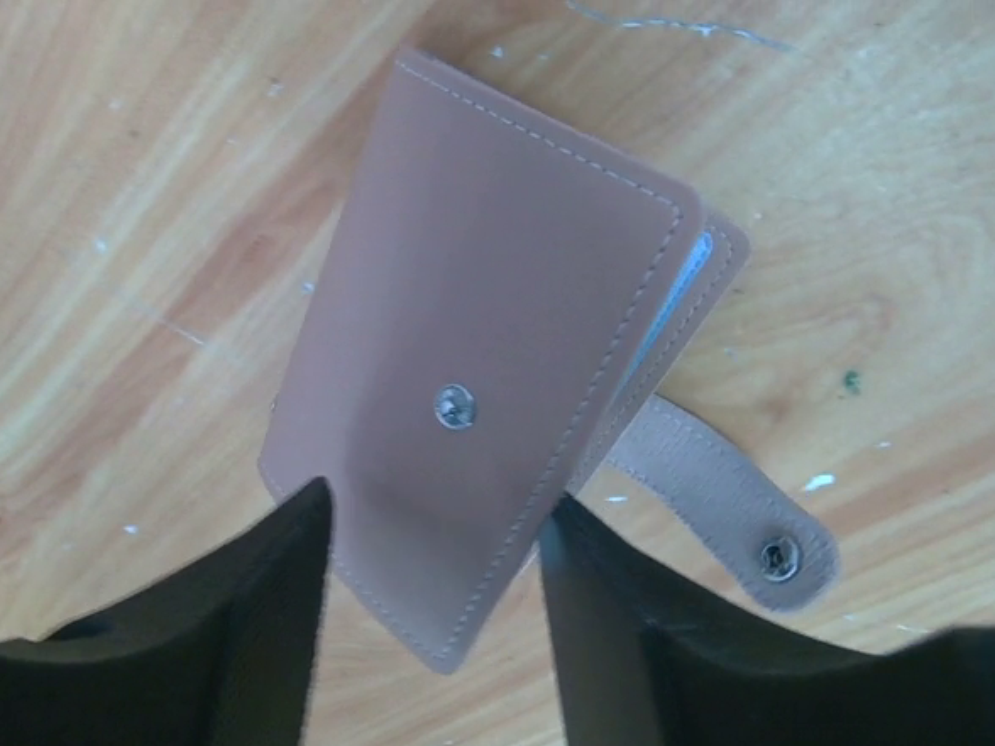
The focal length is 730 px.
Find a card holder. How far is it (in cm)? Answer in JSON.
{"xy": [533, 263], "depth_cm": 12.0}
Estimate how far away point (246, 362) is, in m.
0.192
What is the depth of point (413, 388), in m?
0.139
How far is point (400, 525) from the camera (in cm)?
14.5
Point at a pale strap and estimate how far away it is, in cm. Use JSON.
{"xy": [762, 537], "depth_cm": 15.9}
